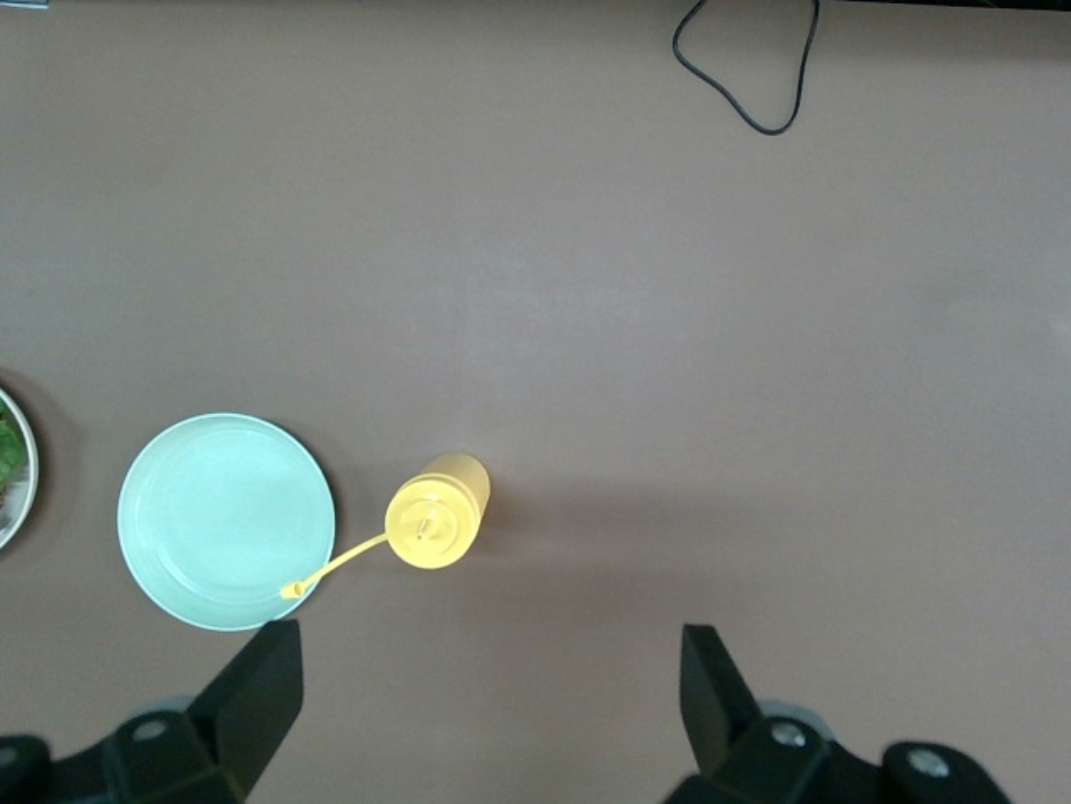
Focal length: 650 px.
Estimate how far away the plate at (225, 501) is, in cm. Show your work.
True span ≈ 19.7 cm
Edge pixels: (225, 414), (225, 630)
Span in pixels = 630 - 414 = 216 px
Distance = focal length * true span / span in pixels = 650 * 19.7 / 216 = 59.3 cm
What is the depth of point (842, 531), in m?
0.599
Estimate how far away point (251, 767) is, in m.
0.124
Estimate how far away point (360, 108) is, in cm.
59.1
